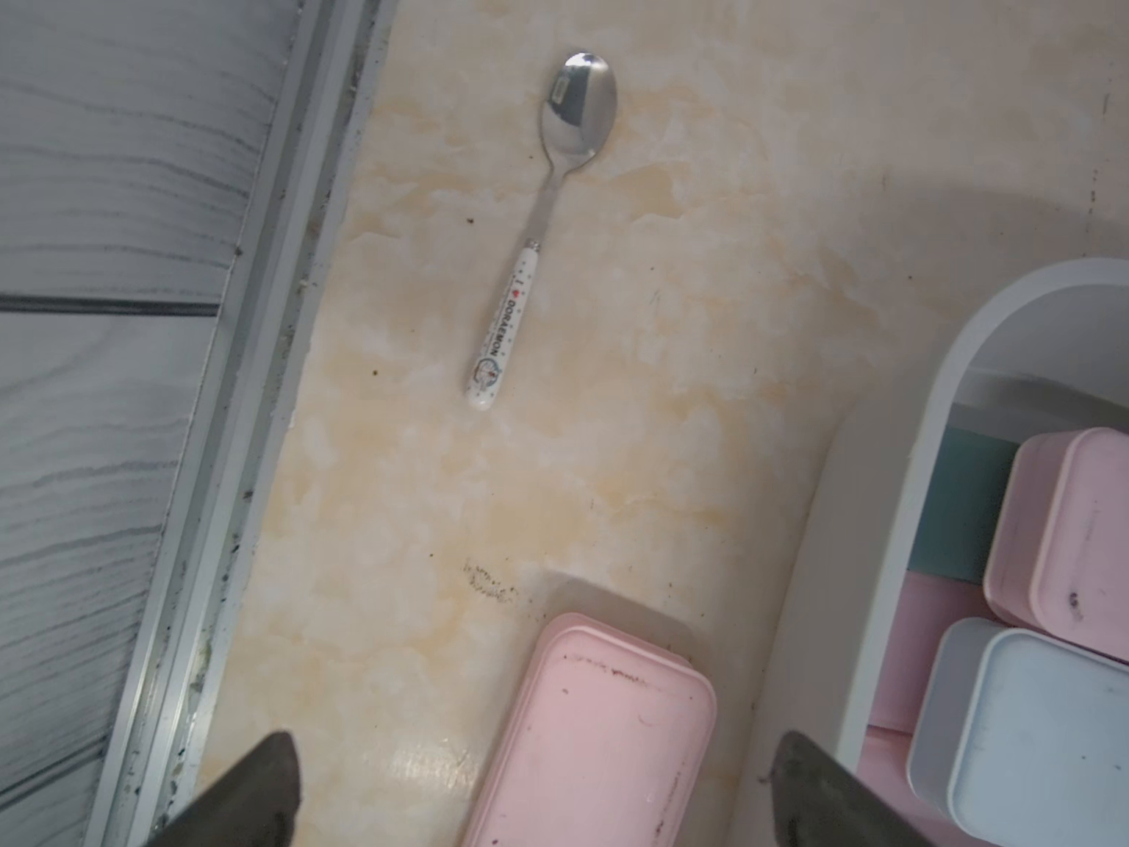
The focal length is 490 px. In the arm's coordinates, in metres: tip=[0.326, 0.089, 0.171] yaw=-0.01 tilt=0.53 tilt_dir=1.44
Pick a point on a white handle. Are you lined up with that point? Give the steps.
White handle: at (532, 253)
Spot straight below the gripper: (498, 589)
Offset right in the image: about 0.017 m
Offset up in the image: about 0.162 m
Image right, in the arm's axes = (cos(yaw), sin(yaw)) = (cos(-0.01), sin(-0.01)) = (1.000, -0.010)
Image up, in the arm's axes = (-sin(yaw), cos(yaw)) = (0.010, 1.000)
Move = offset right * image right + offset up * image up = 0.017 * (1.000, -0.010) + 0.162 * (0.010, 1.000) = (0.019, 0.162) m
Target = tip + move = (0.326, 0.089) + (0.019, 0.162) = (0.345, 0.251) m
Length of the move = sqrt(0.019^2 + 0.162^2) = 0.163 m
Lined up (within 0.02 m)? 0.163 >= 0.02, so no
